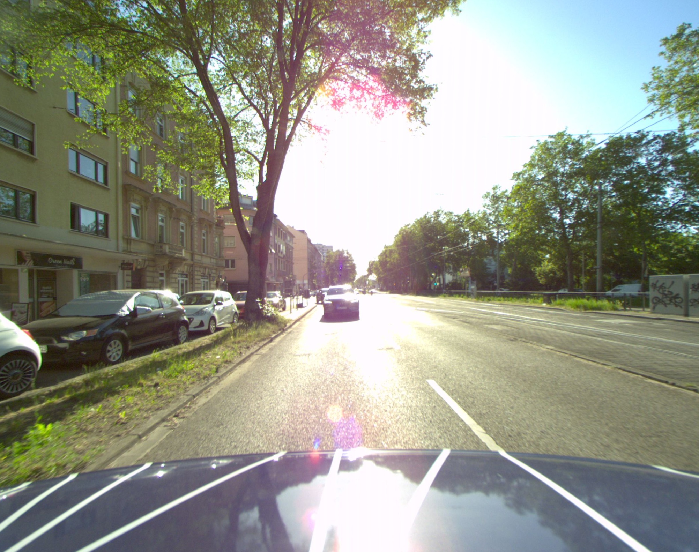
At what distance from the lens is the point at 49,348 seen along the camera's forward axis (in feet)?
17.2

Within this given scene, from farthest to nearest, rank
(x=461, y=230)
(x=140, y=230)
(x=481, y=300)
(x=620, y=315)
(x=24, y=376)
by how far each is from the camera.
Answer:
1. (x=461, y=230)
2. (x=481, y=300)
3. (x=140, y=230)
4. (x=620, y=315)
5. (x=24, y=376)

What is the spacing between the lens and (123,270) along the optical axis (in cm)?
1713

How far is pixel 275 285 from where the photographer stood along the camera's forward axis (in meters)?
54.2

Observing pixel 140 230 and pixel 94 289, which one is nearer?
pixel 94 289

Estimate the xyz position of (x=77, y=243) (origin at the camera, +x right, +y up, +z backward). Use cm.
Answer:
(-1286, 150, -1461)

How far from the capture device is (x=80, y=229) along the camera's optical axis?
1519 centimetres

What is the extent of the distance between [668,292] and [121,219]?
1051 inches

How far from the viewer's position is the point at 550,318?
13.7 meters

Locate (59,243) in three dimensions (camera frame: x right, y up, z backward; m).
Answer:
(-12.88, 1.40, -13.68)

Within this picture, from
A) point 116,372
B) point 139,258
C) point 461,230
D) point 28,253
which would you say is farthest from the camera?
point 461,230

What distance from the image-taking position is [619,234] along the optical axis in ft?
99.5

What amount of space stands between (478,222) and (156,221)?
4669 cm

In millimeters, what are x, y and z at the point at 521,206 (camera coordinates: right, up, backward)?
(19764, 8002, -38007)

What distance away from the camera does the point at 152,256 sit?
65.4ft

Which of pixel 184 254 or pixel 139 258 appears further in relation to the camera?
pixel 184 254

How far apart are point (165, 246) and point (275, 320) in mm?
13488

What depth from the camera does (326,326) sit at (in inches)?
536

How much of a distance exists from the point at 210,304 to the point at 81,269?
8.91m

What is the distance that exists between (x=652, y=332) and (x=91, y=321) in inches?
566

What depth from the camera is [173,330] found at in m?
8.11

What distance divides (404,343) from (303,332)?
4.67m

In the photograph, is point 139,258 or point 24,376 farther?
point 139,258
